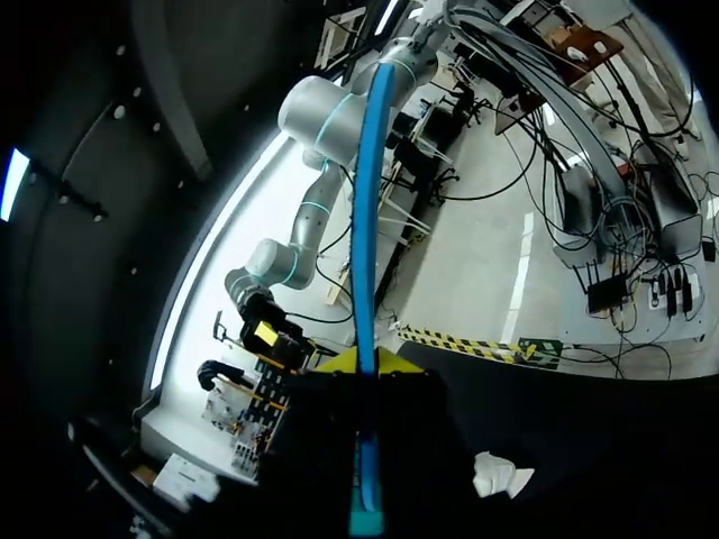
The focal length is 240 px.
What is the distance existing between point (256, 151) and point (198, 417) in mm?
4002

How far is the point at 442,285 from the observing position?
215.1cm

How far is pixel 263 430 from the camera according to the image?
93.37 inches

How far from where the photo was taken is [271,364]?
2472 millimetres

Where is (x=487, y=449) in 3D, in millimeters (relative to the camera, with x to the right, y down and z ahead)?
(209, 316, 269)

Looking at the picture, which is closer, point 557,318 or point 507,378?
point 507,378

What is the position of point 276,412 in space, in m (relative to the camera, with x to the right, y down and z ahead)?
(-1.079, 1.831, 2.366)

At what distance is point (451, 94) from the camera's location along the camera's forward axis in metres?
2.97

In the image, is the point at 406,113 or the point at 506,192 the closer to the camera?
the point at 506,192

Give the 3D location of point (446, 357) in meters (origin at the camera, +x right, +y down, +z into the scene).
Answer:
(0.201, 0.228, 0.525)

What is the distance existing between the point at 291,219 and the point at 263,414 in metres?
2.64

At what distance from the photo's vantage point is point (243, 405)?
8.363 feet

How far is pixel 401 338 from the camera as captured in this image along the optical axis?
2320mm

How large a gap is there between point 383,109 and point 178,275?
315.1cm

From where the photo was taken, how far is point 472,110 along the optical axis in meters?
2.93

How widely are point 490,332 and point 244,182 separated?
3.11m

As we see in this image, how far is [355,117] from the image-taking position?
0.31 metres

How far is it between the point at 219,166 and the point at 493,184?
132.01 inches

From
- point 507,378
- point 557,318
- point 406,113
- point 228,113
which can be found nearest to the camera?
point 507,378

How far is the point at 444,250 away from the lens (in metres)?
2.42

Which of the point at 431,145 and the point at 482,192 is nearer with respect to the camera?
the point at 482,192

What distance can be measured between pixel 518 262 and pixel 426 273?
128.0cm

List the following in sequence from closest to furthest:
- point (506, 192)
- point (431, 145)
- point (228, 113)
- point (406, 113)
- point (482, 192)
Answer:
point (506, 192) → point (482, 192) → point (228, 113) → point (431, 145) → point (406, 113)
